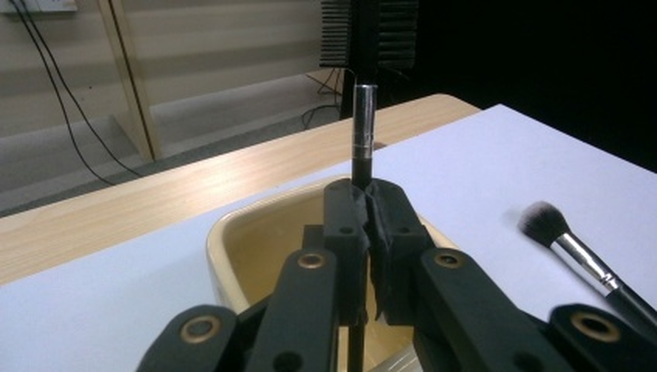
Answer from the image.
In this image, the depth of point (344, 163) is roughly 355 mm.
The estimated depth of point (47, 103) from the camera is 1036 mm.
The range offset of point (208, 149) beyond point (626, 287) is 1283 mm.
